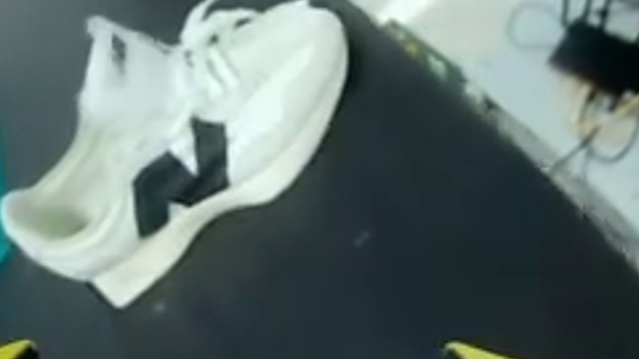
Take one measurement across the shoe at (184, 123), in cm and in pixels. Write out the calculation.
Actual size ≈ 24.4 cm
Edges: (101, 293), (240, 11)
Size in the image = √((240 − 101)² + (293 − 11)²) = 314 px
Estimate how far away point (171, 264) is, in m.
0.430
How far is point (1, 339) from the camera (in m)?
0.501
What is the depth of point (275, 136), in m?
0.385
